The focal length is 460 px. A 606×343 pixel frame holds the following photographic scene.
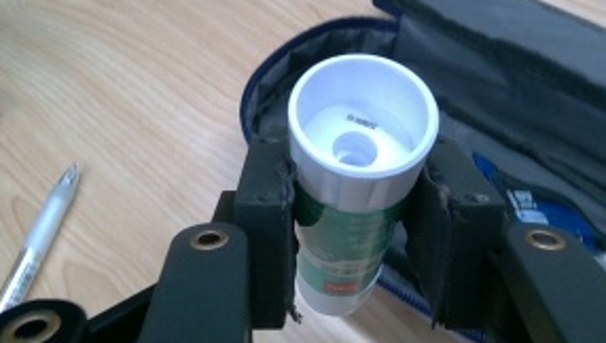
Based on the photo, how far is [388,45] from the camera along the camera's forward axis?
262 mm

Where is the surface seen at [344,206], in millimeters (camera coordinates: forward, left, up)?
(85, -8, -6)

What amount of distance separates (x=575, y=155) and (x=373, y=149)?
170 millimetres

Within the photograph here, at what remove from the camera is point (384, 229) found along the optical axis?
94 millimetres

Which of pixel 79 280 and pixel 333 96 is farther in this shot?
pixel 79 280

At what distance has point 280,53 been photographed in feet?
0.776

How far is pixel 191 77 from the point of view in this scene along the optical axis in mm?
299

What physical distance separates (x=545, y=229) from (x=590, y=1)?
0.990 feet

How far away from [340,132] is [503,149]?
0.548ft

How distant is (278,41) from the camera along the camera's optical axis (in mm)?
309

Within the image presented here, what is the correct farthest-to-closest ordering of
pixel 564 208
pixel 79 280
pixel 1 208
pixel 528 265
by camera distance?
pixel 1 208 → pixel 79 280 → pixel 564 208 → pixel 528 265

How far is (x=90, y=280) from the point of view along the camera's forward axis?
0.227 m

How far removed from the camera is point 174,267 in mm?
65

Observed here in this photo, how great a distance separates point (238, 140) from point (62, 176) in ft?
0.318

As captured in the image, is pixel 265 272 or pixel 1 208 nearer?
pixel 265 272

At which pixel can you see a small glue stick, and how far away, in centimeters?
[352, 197], 8.2 centimeters

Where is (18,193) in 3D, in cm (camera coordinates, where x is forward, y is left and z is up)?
(26.2, 16.0, -1.2)

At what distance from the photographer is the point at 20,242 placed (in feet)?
0.801
